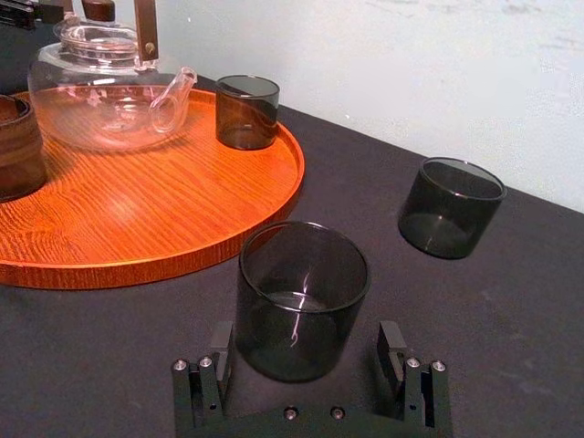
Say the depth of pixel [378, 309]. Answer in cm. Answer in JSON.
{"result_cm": 23.4}
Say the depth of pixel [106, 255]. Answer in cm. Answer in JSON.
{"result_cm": 23.5}
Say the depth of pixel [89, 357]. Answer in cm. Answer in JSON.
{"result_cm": 18.3}
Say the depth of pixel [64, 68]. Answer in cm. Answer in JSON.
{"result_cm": 29.9}
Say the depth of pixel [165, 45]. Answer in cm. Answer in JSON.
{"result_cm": 60.9}
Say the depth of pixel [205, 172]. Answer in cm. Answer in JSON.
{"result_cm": 33.8}
